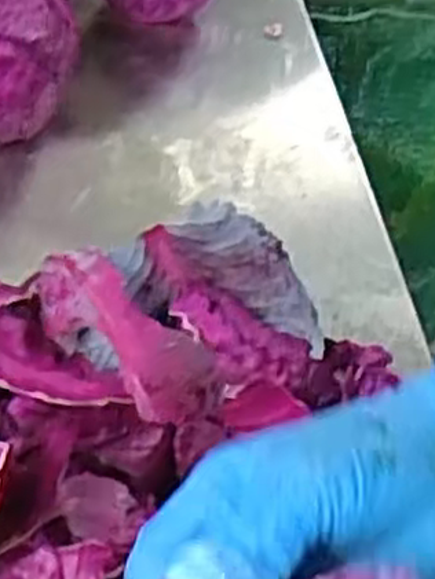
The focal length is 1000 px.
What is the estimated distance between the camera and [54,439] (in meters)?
0.42

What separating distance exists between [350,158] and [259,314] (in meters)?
0.12

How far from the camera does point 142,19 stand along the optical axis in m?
0.64

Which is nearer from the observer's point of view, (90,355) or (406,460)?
(406,460)

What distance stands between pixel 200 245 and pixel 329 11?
0.56m

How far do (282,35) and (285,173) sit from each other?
0.436 ft

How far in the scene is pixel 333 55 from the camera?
3.323ft

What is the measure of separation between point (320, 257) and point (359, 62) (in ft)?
1.78

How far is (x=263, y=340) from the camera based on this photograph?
0.49 meters

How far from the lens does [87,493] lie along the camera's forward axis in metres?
0.39

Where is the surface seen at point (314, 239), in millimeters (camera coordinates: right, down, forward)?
(53, -28, 551)

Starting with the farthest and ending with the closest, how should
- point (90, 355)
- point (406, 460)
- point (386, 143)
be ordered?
point (386, 143) → point (90, 355) → point (406, 460)

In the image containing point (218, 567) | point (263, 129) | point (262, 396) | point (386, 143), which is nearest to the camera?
point (218, 567)

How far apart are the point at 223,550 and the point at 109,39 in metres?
0.46

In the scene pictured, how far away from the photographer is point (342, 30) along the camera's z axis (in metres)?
1.01

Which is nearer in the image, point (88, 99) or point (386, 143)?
point (88, 99)

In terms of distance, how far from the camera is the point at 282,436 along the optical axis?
305 millimetres

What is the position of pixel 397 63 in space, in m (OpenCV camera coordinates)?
(0.192, -0.241, 1.061)

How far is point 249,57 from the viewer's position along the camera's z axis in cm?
65.3

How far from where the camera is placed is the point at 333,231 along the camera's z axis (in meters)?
0.56

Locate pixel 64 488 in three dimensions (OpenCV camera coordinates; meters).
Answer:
(-0.060, 0.078, 0.394)

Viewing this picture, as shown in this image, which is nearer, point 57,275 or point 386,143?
point 57,275

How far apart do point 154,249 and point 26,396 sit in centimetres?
10.7
